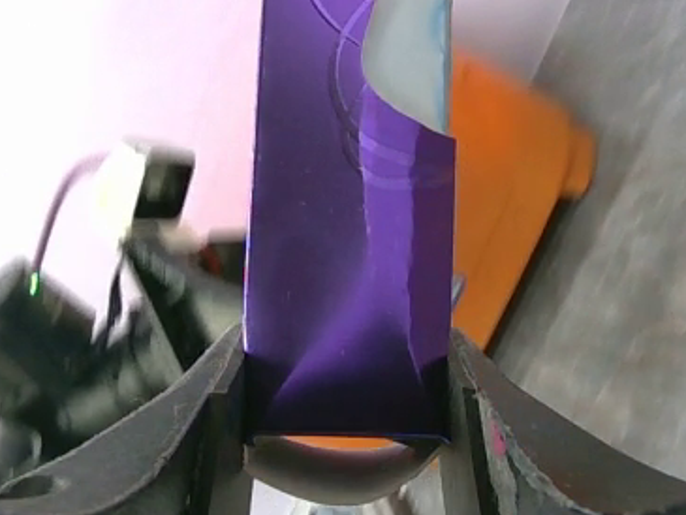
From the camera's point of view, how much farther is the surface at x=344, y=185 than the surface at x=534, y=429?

1.5 inches

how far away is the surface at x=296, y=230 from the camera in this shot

5.0 inches

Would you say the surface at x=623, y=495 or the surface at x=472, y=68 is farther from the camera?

the surface at x=472, y=68

